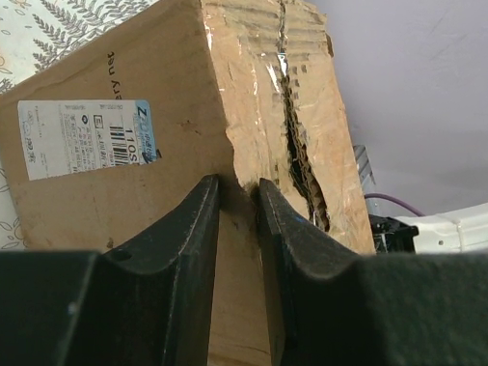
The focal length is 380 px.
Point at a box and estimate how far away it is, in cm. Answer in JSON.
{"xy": [229, 64], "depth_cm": 14.0}
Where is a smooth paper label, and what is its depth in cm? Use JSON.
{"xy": [70, 136], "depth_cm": 19.1}
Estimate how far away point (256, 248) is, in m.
0.137
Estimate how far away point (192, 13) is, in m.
0.133
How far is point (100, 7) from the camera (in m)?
0.352
